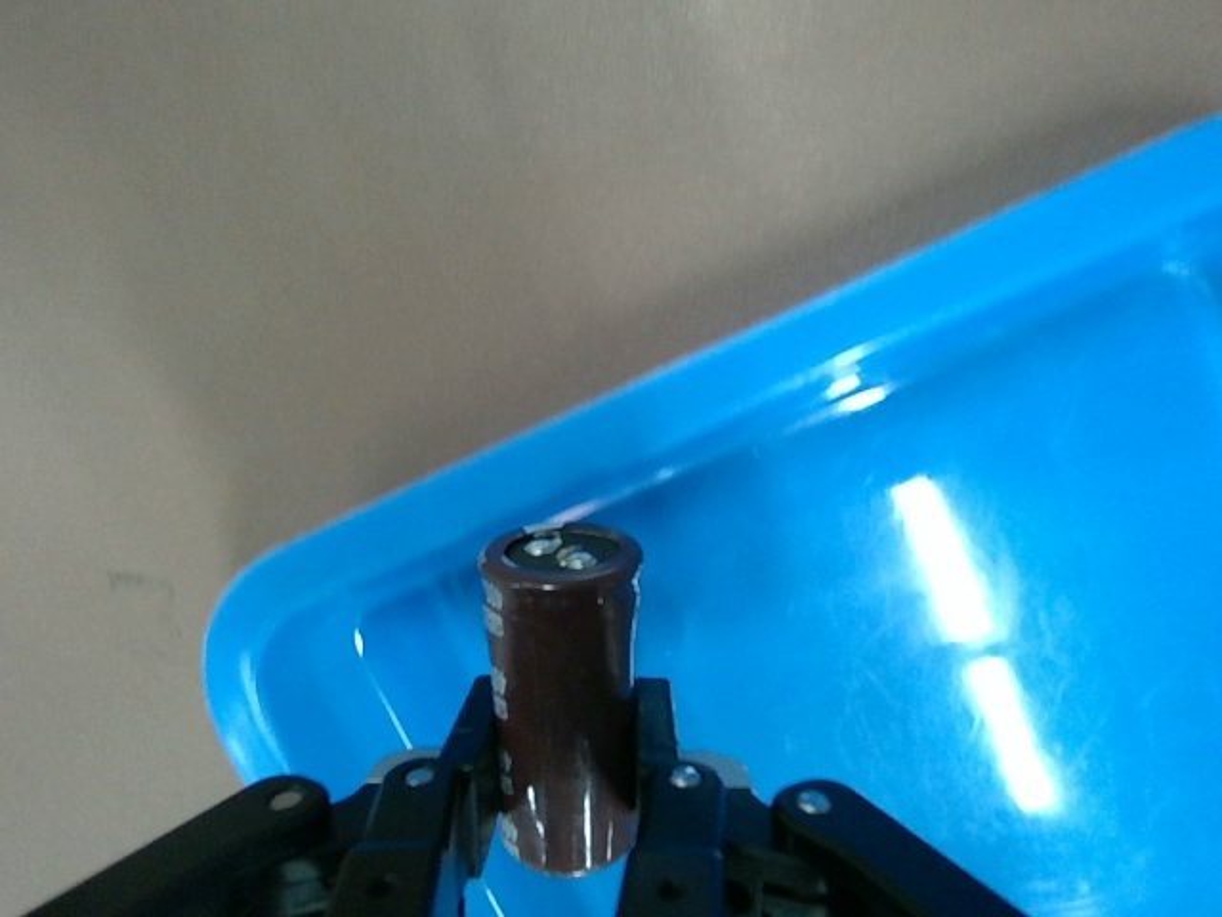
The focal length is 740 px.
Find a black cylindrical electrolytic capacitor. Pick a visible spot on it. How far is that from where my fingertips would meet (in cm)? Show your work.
Where the fingertips would meet: pixel (570, 746), depth ≈ 16.4 cm
Black cylindrical electrolytic capacitor: pixel (558, 583), depth ≈ 12.1 cm
Ahead = object depth - fingertip depth = 12.1 - 16.4 = -4.3 cm
Right of the fingertips ≈ 0.1 cm
Down from the fingertips ≈ -4.3 cm
Straight-line distance = sqrt(ahead^2 + right^2 + down^2) = sqrt((-4.3)^2 + 0.1^2 + (-4.3)^2) = 6.1 cm
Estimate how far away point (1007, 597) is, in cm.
16.7
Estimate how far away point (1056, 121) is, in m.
0.152
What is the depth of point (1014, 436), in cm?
15.9
